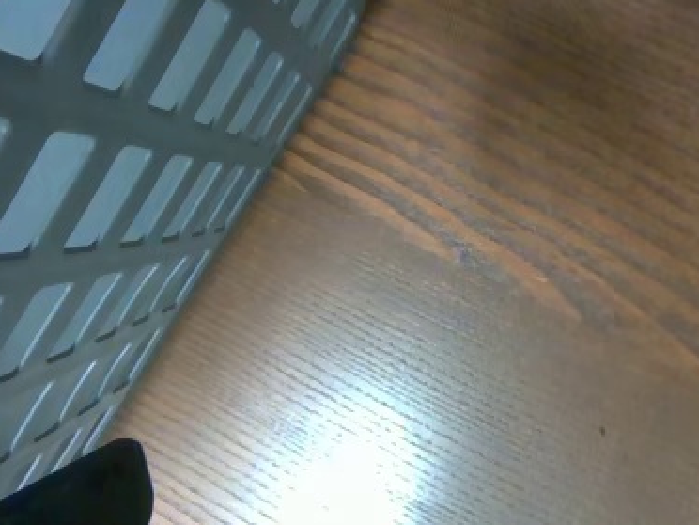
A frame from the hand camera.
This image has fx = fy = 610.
sideways alignment to the grey slatted basket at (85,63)	2.6 inches left
the grey slatted basket along-axis offset from fingertips	2.0 inches
the grey slatted basket vert. offset from the gripper axis, wrist cam	2.2 inches up
